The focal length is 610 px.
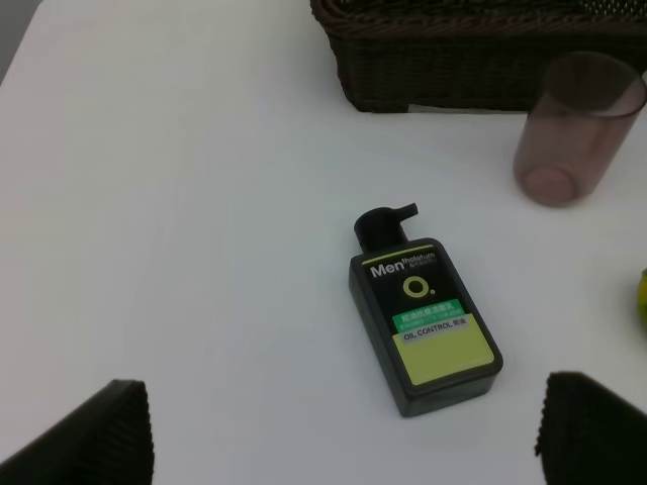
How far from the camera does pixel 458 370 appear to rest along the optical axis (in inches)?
14.21

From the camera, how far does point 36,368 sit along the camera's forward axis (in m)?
0.398

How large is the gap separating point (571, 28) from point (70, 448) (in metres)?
0.452

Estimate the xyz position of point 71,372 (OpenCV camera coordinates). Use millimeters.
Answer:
(-165, 82, 397)

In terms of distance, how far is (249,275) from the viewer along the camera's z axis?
443 millimetres

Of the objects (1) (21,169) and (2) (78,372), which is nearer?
(2) (78,372)

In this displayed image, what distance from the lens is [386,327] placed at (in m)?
0.376

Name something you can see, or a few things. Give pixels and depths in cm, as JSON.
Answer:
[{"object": "cup", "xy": [575, 129], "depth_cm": 40.6}, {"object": "brown basket", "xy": [475, 51], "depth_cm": 47.5}, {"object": "pump bottle", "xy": [424, 328], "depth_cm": 37.5}]

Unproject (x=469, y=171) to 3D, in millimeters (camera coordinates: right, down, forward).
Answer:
(117, -61, 509)

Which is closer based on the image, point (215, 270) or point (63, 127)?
point (215, 270)

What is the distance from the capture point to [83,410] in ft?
0.343

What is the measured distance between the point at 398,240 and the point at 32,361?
25.3 centimetres

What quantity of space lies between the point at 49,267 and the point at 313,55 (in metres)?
0.315

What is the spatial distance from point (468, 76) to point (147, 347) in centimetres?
32.4

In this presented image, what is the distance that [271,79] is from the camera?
0.578 metres

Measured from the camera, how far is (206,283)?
439 mm

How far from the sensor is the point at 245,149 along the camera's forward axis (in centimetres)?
52.2

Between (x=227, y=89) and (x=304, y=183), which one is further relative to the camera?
(x=227, y=89)
